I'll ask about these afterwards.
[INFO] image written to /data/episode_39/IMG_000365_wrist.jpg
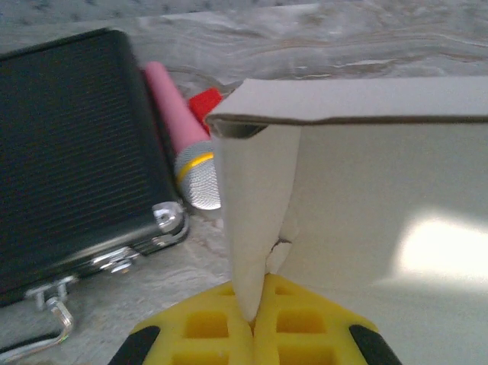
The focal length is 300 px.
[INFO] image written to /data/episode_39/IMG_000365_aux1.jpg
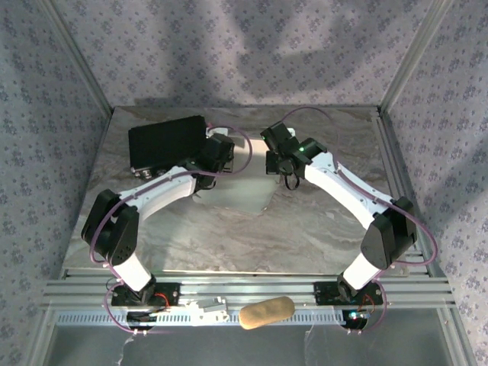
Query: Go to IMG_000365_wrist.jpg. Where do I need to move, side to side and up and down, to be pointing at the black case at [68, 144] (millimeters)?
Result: Left: 132 millimeters / up: 4 millimeters.
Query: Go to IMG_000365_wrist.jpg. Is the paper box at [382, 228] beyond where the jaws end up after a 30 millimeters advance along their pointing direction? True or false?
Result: True.
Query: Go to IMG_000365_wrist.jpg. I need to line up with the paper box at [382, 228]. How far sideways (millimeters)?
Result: Right: 65 millimeters.
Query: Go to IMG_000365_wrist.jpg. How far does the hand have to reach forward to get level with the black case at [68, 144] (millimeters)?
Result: 135 millimeters.
